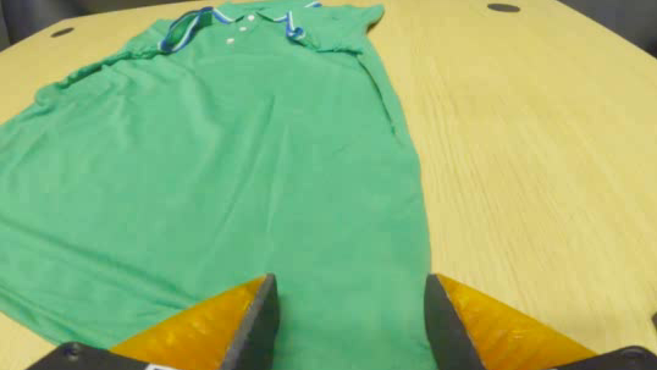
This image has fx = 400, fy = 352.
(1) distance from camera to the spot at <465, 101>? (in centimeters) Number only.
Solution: 30.1
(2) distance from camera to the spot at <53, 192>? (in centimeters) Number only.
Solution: 24.4
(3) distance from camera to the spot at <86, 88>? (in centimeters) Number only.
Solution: 38.0
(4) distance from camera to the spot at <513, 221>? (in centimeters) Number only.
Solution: 19.9
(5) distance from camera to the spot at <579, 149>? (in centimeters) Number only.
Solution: 23.6
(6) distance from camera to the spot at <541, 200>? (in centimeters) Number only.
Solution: 20.7
